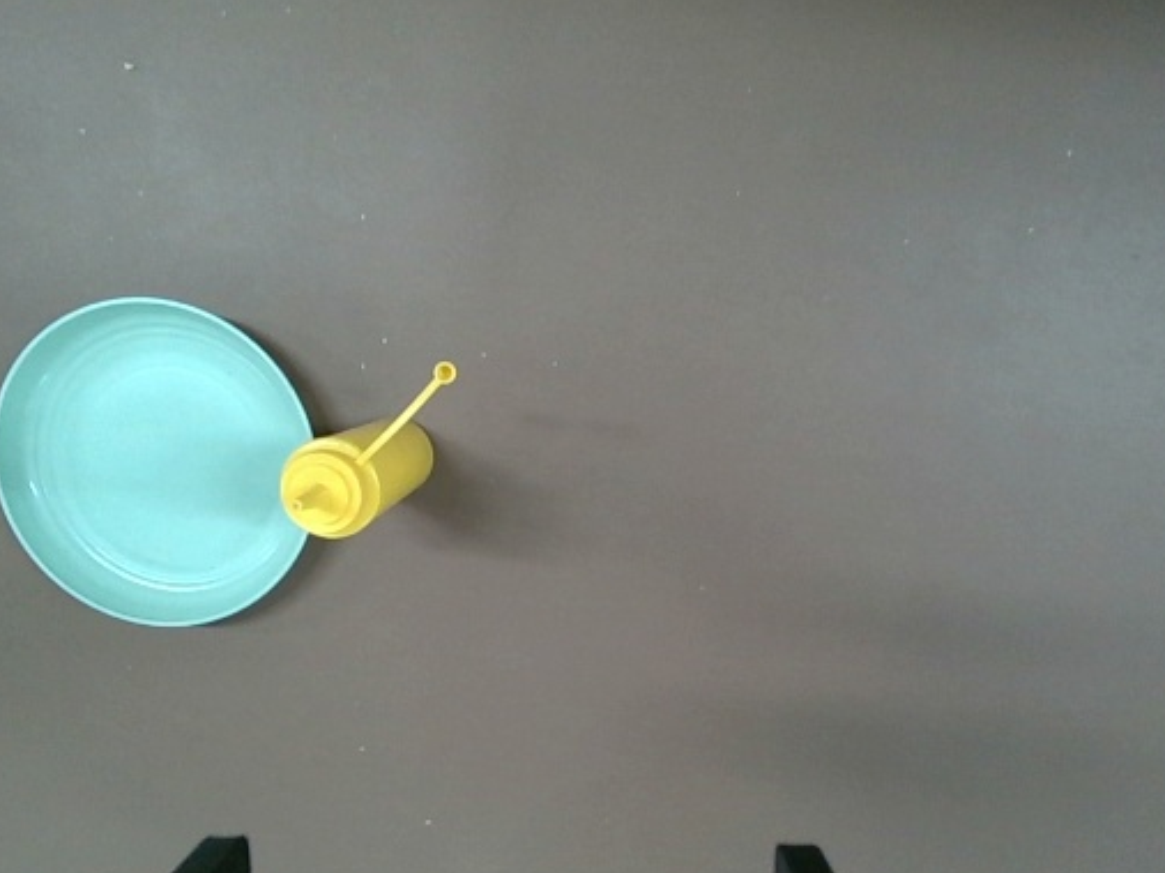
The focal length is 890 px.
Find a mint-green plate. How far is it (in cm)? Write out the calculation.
Pixel: (146, 429)
Edge pixels: (142, 622), (156, 300)
Size in the image = sqrt((156 - 142)**2 + (622 - 300)**2) = 322 px
Real size ~ 19.6 cm
Depth = focal length * real size / size in the image = 890 * 19.6 / 322 = 54.2 cm
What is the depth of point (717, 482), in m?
0.547
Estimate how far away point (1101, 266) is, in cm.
51.7
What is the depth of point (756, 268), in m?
0.522
